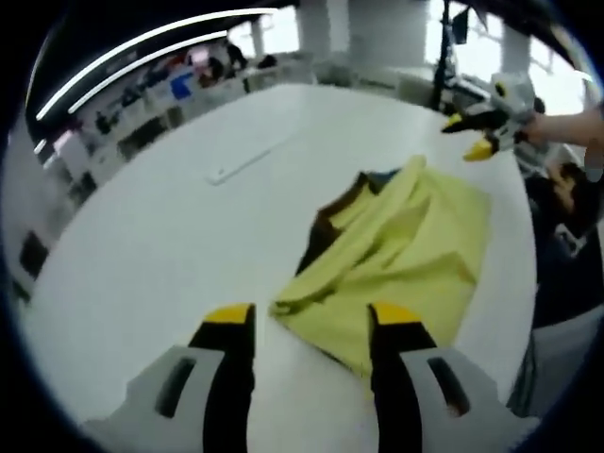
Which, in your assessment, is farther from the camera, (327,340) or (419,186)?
(419,186)

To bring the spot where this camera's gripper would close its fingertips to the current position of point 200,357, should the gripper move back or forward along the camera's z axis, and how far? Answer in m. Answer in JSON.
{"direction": "back", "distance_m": 0.073}

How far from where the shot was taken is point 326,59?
2645mm

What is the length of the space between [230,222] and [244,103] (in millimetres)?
701

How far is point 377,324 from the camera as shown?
82 millimetres

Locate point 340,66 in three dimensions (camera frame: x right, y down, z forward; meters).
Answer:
(0.508, -2.598, 2.613)

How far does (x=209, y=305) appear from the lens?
0.198 m

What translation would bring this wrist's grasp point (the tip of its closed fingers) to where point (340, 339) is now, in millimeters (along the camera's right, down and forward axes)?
(29, 51, 26)

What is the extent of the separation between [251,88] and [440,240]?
2809mm

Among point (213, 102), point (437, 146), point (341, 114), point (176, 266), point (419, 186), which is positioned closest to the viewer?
point (176, 266)

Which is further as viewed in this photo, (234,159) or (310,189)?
(234,159)

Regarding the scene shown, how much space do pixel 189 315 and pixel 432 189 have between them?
387 millimetres

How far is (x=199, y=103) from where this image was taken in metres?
1.563

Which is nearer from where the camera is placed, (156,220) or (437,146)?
(156,220)

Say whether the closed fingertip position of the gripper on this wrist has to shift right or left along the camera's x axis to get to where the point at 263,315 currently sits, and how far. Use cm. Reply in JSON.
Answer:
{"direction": "left", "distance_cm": 4.6}

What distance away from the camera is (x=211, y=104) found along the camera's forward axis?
5.508 feet

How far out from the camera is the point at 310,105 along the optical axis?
60.5 centimetres

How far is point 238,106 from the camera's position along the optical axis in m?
0.710

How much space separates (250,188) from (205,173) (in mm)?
139

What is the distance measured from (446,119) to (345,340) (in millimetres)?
750

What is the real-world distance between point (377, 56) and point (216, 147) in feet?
16.733

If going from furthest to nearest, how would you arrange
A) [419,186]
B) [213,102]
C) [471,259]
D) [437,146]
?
[213,102]
[437,146]
[419,186]
[471,259]

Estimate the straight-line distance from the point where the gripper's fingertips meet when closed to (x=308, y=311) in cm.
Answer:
5.7

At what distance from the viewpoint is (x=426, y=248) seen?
0.674 ft

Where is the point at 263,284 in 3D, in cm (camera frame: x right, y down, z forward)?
(-5.2, 7.1, 21.5)

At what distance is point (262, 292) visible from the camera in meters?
0.209

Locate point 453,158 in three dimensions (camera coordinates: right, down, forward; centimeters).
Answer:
(33.2, -14.6, 36.0)
